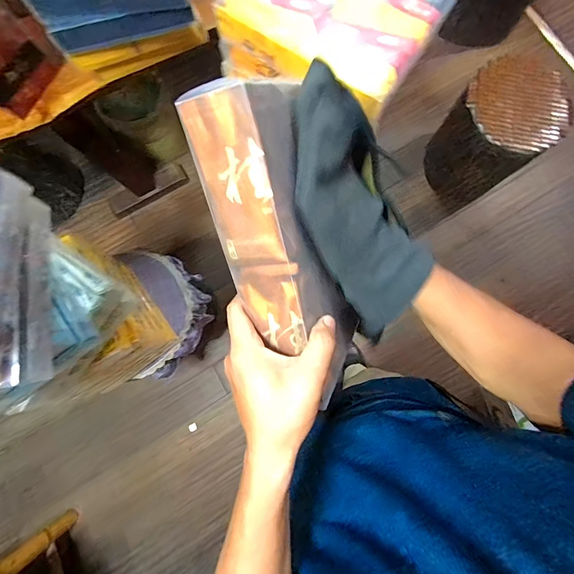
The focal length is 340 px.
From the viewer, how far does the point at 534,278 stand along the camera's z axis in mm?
1601

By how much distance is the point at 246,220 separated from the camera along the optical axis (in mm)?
247

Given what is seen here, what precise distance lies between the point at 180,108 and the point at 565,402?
0.41m

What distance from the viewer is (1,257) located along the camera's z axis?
0.36 metres

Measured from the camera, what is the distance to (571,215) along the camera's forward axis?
1459mm

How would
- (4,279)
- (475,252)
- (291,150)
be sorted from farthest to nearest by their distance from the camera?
(475,252) → (4,279) → (291,150)

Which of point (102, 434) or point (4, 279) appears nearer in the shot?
point (4, 279)

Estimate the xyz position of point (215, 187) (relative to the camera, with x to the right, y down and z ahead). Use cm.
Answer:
(-5.3, -7.5, 24.8)

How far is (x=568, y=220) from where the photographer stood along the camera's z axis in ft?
4.87

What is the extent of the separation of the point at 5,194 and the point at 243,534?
39.9 centimetres

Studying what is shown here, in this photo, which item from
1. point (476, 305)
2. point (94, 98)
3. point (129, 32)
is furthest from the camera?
point (94, 98)

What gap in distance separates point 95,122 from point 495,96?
1.44m

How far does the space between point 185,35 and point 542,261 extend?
1.75 metres

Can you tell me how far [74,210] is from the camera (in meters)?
1.52

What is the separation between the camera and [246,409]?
28.0cm

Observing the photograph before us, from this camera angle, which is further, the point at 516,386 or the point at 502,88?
the point at 502,88

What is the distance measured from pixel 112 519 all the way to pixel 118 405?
0.43 meters

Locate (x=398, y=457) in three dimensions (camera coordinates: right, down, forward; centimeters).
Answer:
(10.9, 16.2, 34.6)

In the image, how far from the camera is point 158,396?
64.67 inches

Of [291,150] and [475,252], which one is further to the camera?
[475,252]

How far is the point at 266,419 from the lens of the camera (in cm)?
27.0

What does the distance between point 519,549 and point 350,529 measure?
144 millimetres

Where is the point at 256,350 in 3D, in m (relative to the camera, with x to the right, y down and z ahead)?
(-0.024, 0.049, 0.280)
